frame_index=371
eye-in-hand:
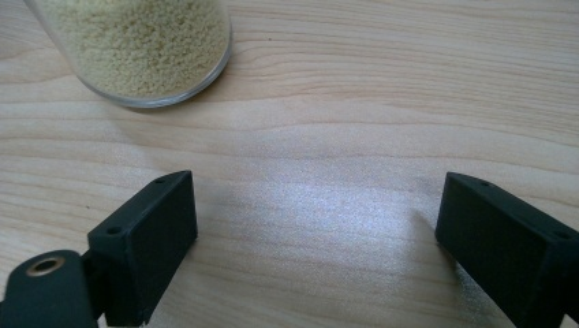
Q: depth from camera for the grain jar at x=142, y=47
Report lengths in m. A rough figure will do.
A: 0.06 metres.
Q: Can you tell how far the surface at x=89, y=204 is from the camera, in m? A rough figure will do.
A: 0.07 metres.
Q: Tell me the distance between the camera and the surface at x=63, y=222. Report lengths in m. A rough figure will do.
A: 0.07 metres.
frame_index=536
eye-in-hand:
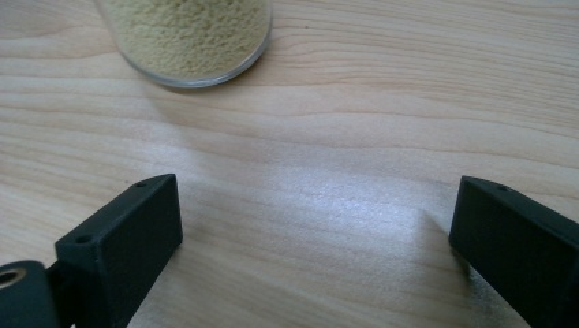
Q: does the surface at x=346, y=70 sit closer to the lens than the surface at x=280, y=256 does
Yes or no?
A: No.
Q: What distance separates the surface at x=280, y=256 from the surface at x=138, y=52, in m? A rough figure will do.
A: 0.06 metres.
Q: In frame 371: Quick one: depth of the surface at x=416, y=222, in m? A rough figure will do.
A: 0.07 metres.
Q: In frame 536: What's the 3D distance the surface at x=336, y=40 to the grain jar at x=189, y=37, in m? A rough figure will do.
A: 0.05 metres.
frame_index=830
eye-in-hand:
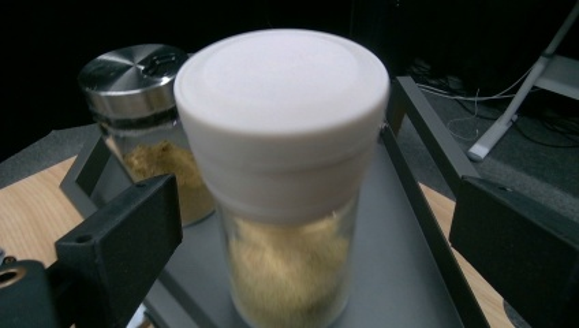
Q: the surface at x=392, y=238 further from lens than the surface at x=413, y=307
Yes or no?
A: Yes.
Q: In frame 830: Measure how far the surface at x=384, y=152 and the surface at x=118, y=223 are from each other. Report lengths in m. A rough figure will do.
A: 0.30 metres.
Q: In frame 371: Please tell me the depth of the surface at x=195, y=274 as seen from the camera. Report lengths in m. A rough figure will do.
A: 0.06 metres.
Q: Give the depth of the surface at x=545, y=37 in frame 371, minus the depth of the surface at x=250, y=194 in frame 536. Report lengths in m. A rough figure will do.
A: 0.03 metres.
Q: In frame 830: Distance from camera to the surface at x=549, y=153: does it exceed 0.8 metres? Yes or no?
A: Yes.
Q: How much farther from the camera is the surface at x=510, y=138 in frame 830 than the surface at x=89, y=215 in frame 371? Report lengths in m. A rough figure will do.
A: 1.46 metres.
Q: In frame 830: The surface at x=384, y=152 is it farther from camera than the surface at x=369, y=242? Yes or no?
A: Yes.
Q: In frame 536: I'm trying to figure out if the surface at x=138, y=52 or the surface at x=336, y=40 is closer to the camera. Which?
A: The surface at x=138, y=52.
